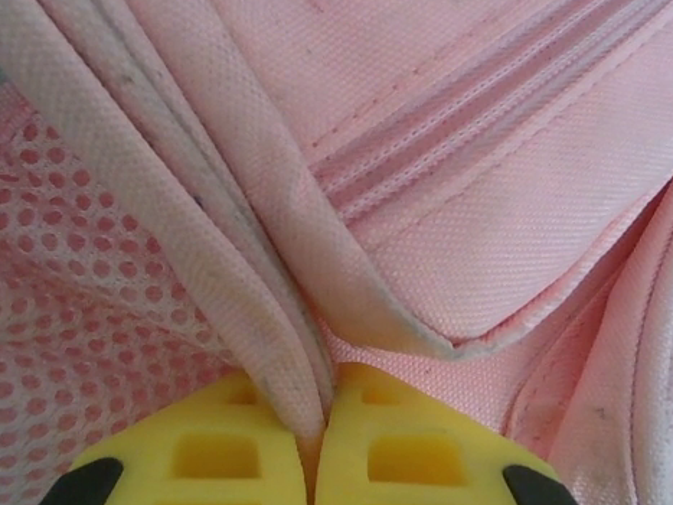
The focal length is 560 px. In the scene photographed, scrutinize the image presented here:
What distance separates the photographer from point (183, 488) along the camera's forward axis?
5.9 cm

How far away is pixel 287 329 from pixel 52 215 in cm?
3.6

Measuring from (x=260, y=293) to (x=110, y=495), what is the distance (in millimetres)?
26

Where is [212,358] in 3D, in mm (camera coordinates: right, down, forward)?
(-19, 16, 86)

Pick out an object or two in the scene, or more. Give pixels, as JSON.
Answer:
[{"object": "mesh side pocket", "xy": [22, 289]}]

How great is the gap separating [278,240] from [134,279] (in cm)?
2.1

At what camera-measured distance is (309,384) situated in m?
0.072

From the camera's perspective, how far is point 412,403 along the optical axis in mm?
80

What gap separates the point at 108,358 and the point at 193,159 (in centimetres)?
3.5

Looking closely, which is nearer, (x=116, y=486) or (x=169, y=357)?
(x=116, y=486)

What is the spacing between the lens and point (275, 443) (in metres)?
0.068

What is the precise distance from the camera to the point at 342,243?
0.240ft

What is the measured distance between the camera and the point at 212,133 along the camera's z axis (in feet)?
0.223

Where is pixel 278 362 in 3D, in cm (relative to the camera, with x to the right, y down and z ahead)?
(-0.7, 1.4, 7.0)

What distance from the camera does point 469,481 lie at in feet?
0.205

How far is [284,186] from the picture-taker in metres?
0.070
